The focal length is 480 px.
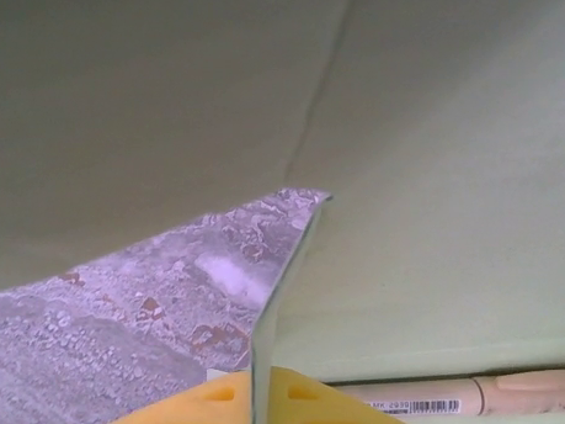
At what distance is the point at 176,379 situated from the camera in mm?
168

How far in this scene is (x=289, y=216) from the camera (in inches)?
8.13

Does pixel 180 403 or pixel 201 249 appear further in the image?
pixel 201 249

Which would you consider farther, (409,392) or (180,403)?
(409,392)

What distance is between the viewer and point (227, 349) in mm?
176

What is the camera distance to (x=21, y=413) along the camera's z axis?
15.5 centimetres

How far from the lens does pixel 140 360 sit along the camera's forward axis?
17.0 cm

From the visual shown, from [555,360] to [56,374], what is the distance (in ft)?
0.58

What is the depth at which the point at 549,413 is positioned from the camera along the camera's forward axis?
173 mm

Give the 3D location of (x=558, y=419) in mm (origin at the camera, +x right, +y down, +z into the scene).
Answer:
(96, 72, 173)

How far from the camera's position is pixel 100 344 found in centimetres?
17.0

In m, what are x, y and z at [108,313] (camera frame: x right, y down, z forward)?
(-0.065, 0.038, 0.176)

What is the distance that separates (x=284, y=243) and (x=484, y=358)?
84 millimetres

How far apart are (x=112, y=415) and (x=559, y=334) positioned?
15.4 centimetres

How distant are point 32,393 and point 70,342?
0.02 metres

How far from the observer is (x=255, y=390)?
0.08m

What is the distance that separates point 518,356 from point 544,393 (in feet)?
0.04

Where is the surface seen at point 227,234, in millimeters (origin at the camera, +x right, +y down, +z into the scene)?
(-23, 9, 198)

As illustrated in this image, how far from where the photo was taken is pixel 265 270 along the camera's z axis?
0.634 feet

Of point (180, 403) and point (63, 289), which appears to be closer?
point (180, 403)
